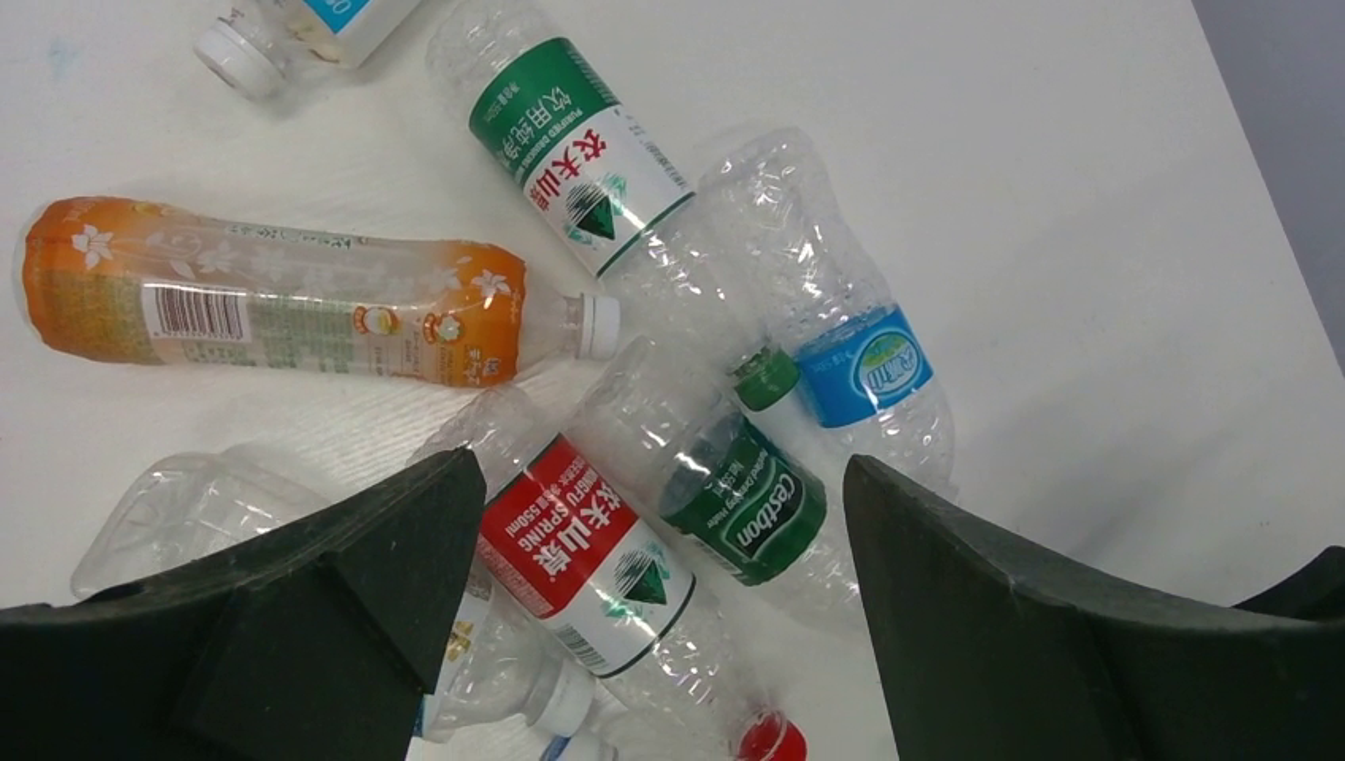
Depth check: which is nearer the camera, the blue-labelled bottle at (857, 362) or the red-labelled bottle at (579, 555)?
the red-labelled bottle

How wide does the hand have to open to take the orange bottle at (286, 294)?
roughly 5.6 cm

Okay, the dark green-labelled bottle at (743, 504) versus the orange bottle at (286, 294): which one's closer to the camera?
the orange bottle

